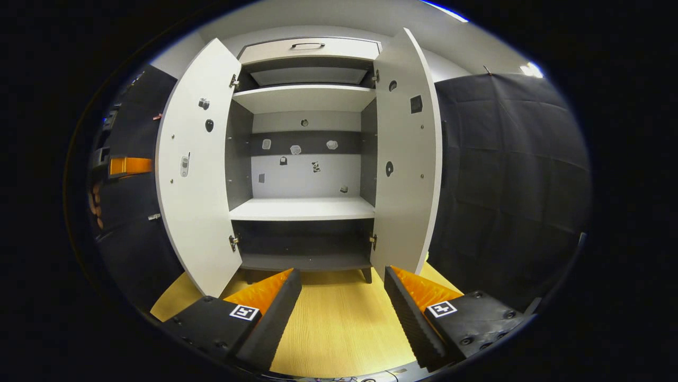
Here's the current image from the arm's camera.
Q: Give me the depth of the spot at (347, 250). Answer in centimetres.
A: Around 64.1 centimetres.
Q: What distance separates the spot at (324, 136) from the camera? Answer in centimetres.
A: Around 69.1 centimetres.
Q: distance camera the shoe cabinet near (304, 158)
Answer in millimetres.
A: Around 701 millimetres.
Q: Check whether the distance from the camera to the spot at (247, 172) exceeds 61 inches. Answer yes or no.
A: No.
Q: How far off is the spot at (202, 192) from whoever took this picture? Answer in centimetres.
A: Around 31.4 centimetres.
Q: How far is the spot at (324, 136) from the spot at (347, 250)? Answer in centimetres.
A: Around 54.5 centimetres.
